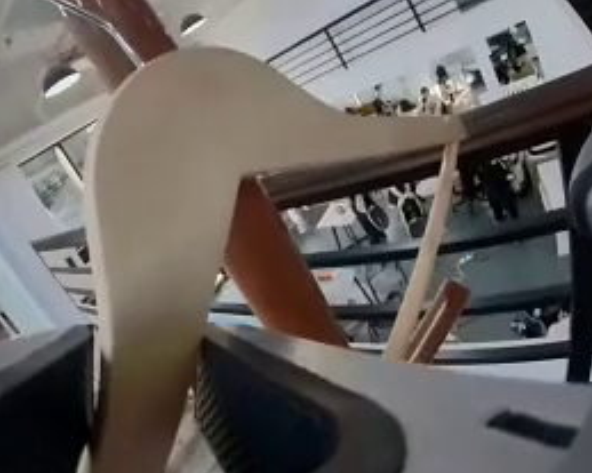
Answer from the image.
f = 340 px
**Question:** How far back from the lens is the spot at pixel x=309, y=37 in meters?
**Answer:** 6.18

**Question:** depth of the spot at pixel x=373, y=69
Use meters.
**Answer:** 6.22

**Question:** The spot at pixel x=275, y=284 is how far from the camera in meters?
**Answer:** 0.16

